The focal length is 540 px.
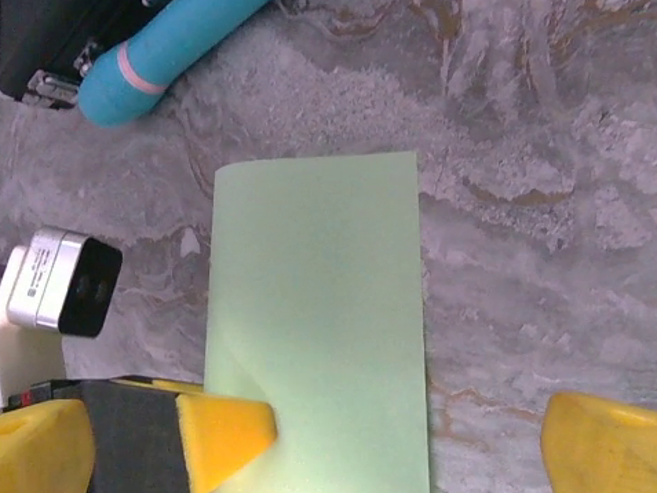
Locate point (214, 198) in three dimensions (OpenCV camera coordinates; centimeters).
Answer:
(-6.7, -2.8, 31.5)

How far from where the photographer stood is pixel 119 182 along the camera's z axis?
402 mm

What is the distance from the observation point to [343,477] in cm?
21.9

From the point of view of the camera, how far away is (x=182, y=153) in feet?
1.12

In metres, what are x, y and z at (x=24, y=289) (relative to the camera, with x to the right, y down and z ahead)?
(-0.124, 0.018, 0.216)

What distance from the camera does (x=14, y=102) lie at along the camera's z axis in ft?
1.99

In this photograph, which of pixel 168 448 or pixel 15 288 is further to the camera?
pixel 15 288

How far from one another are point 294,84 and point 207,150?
80 mm

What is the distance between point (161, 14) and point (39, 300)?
17.7 centimetres

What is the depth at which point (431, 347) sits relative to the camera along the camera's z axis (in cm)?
20.9

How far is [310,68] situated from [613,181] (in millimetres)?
152

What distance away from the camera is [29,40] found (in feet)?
1.17

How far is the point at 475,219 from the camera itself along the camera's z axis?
199 millimetres

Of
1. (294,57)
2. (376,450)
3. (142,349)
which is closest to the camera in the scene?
(376,450)

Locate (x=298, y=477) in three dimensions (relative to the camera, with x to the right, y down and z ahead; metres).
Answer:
(-0.013, 0.096, 0.229)

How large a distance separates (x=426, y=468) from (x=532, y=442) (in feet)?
0.14

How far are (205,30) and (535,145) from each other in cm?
19.3

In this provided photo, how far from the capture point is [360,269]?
0.22m

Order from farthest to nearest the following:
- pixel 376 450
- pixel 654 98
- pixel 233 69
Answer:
pixel 233 69 → pixel 376 450 → pixel 654 98

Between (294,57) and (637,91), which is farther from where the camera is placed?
(294,57)

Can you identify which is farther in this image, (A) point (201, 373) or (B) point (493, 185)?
(A) point (201, 373)

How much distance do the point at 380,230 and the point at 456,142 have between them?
46 mm

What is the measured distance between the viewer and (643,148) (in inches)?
6.37
